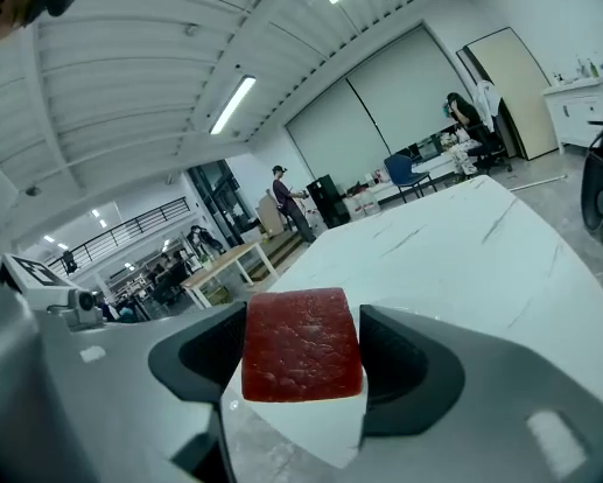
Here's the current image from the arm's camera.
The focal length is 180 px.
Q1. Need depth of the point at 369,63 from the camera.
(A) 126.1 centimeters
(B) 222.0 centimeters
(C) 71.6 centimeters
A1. B

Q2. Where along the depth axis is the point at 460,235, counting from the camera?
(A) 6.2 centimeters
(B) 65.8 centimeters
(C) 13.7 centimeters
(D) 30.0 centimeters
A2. D

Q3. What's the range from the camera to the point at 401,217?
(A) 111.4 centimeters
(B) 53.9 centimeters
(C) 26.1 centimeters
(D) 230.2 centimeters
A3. B

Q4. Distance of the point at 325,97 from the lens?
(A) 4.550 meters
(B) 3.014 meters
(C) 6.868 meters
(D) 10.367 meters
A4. B

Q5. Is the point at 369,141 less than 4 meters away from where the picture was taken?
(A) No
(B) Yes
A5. B

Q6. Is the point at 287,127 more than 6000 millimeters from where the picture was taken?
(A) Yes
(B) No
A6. B

